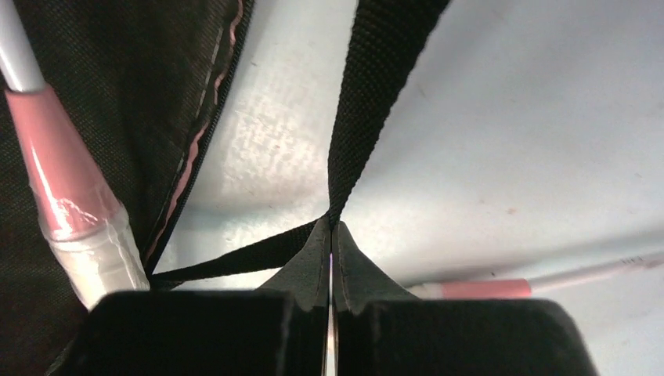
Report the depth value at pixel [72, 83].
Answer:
Roughly 13 cm.
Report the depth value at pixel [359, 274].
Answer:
Roughly 9 cm.
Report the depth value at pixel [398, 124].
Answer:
Roughly 14 cm.
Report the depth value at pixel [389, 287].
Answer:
Roughly 8 cm.
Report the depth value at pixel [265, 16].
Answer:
Roughly 12 cm.
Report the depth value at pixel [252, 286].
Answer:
Roughly 21 cm.
